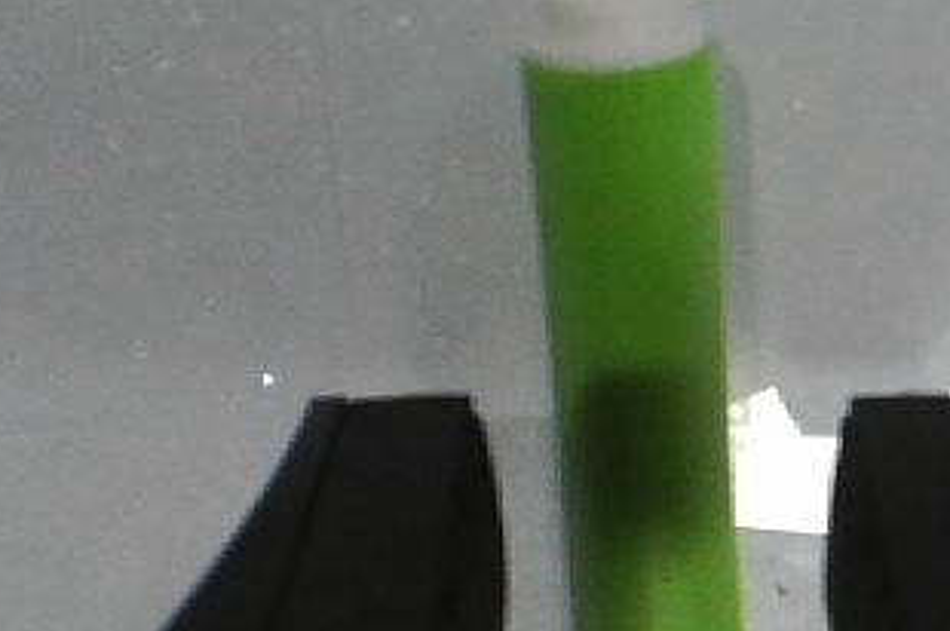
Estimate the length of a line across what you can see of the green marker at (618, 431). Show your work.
Real span ≈ 1.5 cm
Edge pixels: (555, 436), (726, 423)
Span in the image = √((726 - 555)² + (436 - 423)²) = 171 px
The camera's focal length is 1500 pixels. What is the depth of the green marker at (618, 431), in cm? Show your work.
Depth = focal length × real span / span in the image = 1500 × 1.5 / 171 = 13.2 cm
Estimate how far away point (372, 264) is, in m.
0.137
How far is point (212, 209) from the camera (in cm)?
13.5
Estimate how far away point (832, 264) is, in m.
0.138
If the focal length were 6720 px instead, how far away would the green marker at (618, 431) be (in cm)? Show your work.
Depth = focal length × real span / span in the image = 6720 × 1.5 / 171 = 58.9 cm
